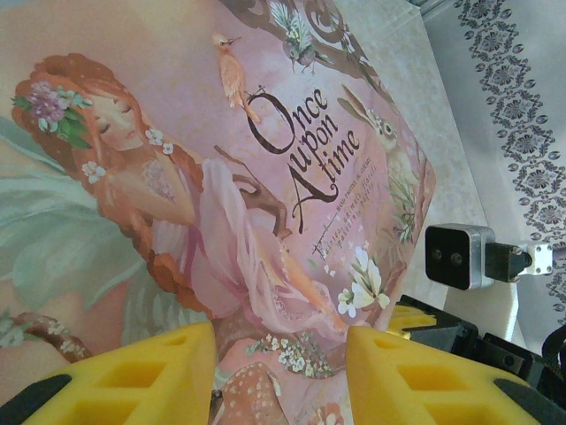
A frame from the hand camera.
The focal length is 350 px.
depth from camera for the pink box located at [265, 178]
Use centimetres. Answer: 13.8
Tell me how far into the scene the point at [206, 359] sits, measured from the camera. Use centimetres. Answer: 8.4
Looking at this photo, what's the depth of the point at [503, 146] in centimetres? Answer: 58.1
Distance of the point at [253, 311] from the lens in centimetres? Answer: 12.0
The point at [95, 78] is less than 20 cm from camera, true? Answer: yes
